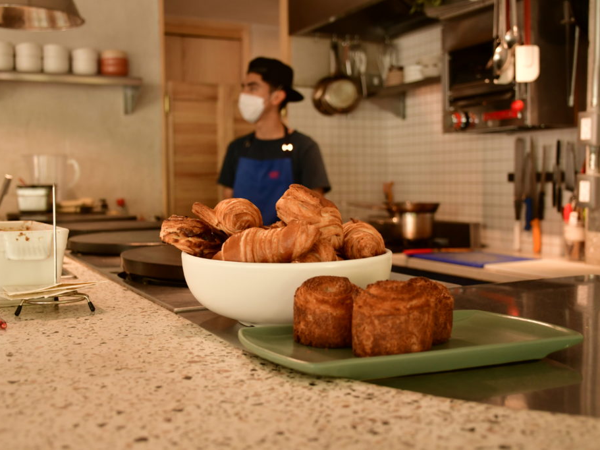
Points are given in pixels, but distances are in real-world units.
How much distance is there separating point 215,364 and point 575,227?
2536 mm

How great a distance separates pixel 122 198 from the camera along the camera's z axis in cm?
436

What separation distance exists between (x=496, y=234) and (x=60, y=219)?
2.22m

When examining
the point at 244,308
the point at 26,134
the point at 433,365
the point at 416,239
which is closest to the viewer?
the point at 433,365

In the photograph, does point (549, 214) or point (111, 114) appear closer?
point (549, 214)

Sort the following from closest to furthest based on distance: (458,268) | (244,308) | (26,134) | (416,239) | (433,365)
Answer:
(433,365), (244,308), (458,268), (416,239), (26,134)

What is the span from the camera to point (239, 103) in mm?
3298

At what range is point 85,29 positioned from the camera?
4.16 meters

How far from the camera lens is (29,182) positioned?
12.8 feet

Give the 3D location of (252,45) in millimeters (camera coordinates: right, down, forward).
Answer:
(-416, -1575, 5814)

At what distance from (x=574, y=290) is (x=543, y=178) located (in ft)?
7.18

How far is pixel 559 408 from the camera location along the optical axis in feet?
1.87

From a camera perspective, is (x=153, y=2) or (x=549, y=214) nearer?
(x=549, y=214)

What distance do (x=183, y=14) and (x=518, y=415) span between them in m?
5.47

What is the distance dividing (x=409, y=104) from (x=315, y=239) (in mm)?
3632

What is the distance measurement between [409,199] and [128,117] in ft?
6.27

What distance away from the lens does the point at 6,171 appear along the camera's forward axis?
400 centimetres

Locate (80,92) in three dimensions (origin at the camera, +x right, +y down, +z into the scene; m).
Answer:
(-1.39, -0.84, 4.20)

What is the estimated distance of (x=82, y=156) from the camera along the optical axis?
4.20m

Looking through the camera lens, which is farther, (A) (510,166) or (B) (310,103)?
(B) (310,103)

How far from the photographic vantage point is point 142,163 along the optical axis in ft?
14.4

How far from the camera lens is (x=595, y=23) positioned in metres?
2.56

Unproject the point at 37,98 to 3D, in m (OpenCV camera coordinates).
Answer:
(-1.62, -0.78, 4.07)
